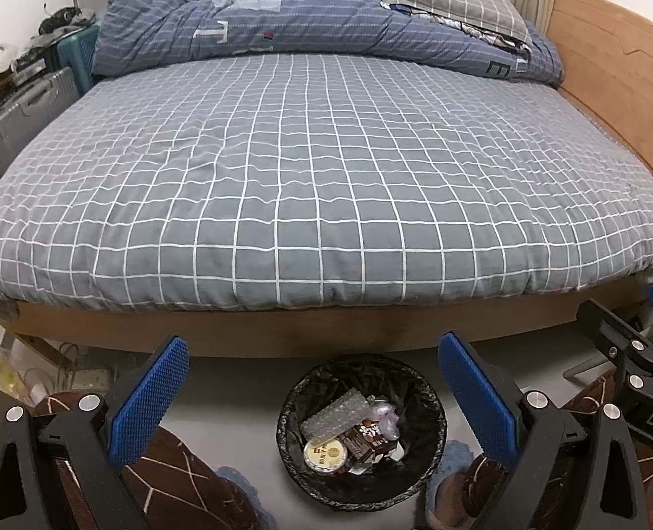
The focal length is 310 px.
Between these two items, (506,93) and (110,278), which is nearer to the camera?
(110,278)

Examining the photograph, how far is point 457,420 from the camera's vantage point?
68.7 centimetres

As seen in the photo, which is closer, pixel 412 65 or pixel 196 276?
pixel 196 276

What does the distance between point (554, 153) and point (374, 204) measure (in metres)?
0.532

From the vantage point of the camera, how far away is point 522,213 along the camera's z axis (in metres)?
0.399

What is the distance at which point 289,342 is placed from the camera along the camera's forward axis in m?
0.483

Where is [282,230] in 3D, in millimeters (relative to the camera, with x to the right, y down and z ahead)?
(-50, -39, 352)

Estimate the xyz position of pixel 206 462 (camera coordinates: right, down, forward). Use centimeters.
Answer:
(-27.8, 47.5, 59.4)

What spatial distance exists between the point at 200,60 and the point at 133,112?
48.0 centimetres

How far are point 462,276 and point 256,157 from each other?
33.6 cm

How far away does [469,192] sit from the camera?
41.6cm

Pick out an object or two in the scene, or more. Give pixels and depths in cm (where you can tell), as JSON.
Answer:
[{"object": "pale floor", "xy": [234, 407], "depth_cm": 68.8}, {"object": "round trash bin", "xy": [361, 432], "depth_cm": 55.1}, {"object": "grey suitcase", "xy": [19, 124]}, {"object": "grey pillow", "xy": [451, 3], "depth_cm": 80.7}, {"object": "bed", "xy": [315, 185], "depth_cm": 40.8}, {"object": "folded blue quilt", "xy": [315, 23], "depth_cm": 81.1}]

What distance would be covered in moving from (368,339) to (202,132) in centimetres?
46.5

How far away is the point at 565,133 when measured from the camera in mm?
673

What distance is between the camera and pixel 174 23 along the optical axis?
0.754 meters

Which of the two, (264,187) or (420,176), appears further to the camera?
(420,176)

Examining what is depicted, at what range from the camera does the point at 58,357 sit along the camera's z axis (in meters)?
0.649

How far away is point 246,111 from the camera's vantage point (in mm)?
559
